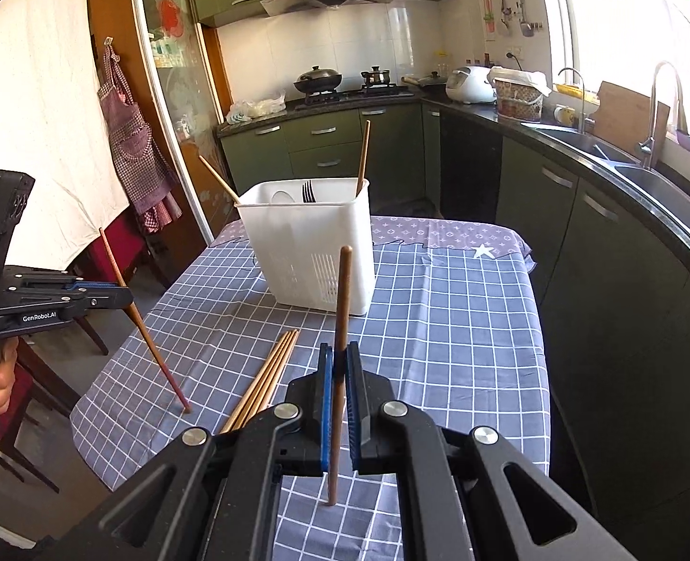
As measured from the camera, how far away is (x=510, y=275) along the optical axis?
1.243 ft

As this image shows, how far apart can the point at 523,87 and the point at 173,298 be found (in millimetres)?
1291

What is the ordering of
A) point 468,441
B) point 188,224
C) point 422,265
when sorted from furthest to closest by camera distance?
point 188,224, point 422,265, point 468,441

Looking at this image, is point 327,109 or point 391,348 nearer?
point 391,348

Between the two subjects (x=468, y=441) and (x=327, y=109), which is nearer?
(x=468, y=441)

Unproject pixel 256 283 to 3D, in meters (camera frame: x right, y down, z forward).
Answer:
(-0.138, 0.004, 0.446)

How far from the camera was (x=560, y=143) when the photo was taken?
2.078 ft

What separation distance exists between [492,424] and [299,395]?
0.770 feet

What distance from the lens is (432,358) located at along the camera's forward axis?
0.303m

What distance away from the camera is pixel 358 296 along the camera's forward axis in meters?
0.341

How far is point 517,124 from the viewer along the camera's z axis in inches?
32.35

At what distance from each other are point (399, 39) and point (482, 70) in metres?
0.967

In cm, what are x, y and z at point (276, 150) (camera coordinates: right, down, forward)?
(-42.0, -81.1, 166.5)

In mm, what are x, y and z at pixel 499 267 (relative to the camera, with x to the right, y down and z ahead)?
(232, -19, 396)

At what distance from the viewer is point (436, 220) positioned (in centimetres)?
51.3

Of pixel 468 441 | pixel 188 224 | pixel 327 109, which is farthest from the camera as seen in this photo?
pixel 327 109

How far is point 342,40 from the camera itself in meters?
1.619

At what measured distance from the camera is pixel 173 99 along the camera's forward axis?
1037 millimetres

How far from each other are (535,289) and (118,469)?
1.173 meters

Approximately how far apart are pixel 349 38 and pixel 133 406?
7.820 feet

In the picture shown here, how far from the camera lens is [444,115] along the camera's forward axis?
1.276 meters

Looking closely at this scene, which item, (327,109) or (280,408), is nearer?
(280,408)

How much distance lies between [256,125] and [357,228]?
1.643m
